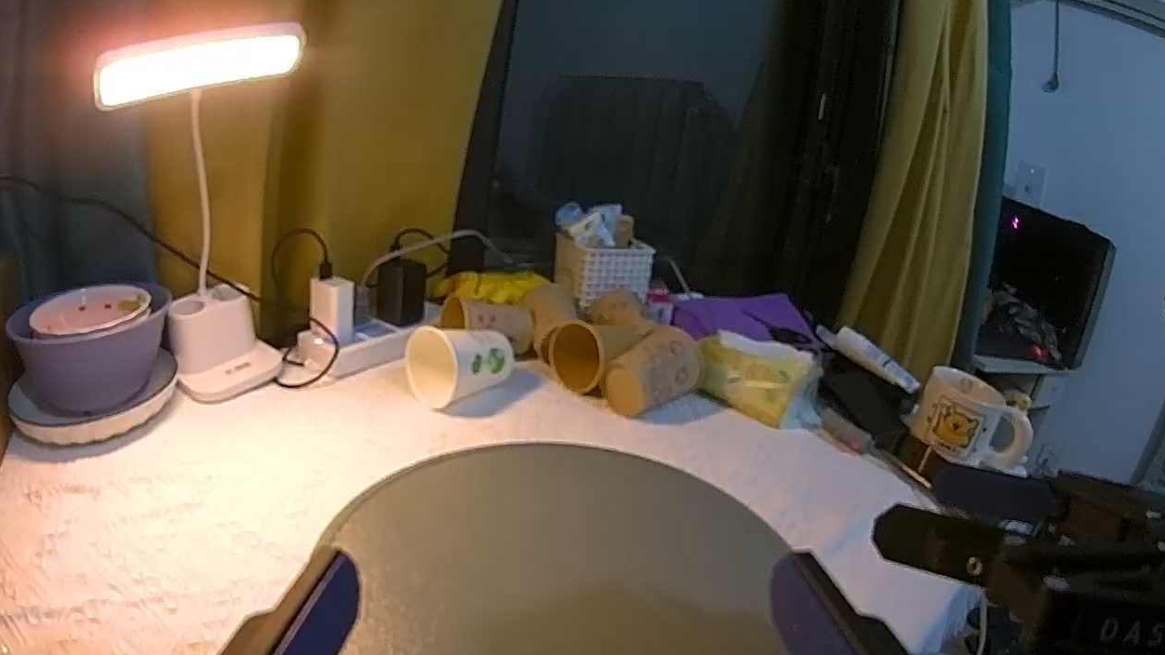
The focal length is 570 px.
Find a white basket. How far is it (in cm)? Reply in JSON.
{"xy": [592, 273], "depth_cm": 65.8}
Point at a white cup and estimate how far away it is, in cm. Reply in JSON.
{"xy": [452, 365], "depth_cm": 47.2}
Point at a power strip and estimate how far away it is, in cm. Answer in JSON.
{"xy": [375, 344], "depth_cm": 55.1}
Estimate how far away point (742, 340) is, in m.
0.558
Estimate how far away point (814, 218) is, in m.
1.133
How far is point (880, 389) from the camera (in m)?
0.600
